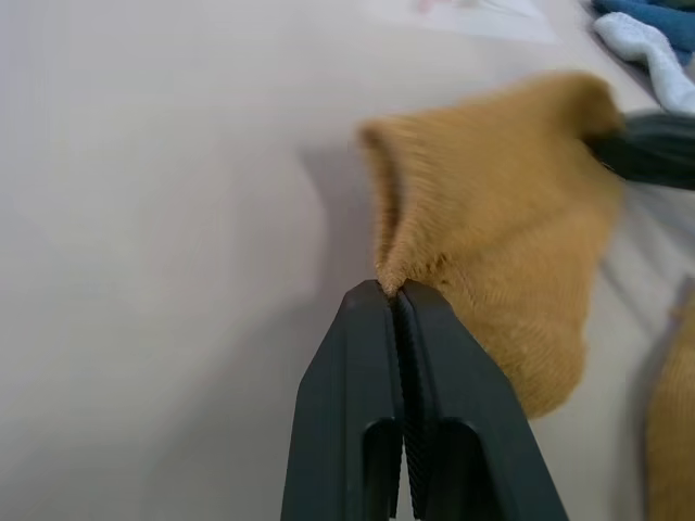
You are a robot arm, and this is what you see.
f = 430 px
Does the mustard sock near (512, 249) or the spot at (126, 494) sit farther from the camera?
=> the mustard sock near (512, 249)
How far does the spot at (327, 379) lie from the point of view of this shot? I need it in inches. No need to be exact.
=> 3 inches
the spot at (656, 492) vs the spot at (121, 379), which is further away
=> the spot at (656, 492)
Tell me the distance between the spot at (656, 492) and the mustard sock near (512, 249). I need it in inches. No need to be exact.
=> 3 inches
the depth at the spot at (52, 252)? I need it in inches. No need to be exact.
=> 3 inches
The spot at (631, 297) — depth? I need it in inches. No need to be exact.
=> 6 inches
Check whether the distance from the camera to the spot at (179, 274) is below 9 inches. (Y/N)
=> Y
